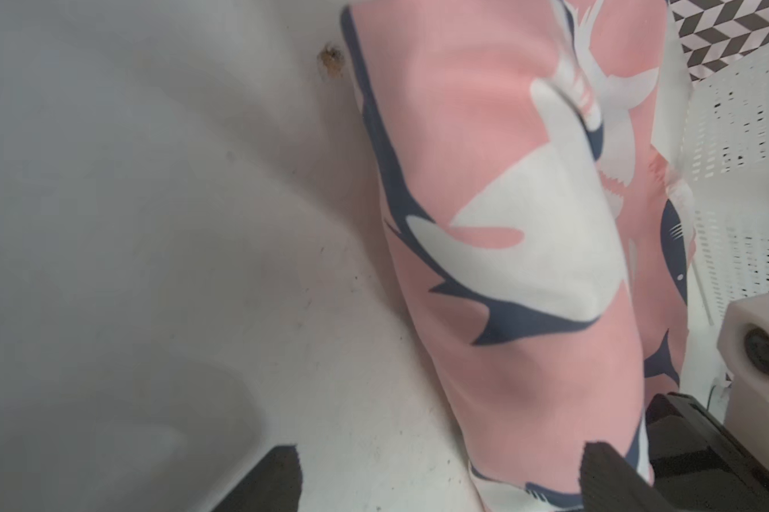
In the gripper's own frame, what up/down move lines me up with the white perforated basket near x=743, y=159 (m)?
Down by 0.027 m.
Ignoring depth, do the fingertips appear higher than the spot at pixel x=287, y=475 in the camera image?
Yes.
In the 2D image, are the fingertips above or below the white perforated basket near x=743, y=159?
Below.
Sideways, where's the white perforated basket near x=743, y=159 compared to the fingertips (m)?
Right by 0.327 m.
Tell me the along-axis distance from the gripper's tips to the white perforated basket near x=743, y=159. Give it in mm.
301 mm.
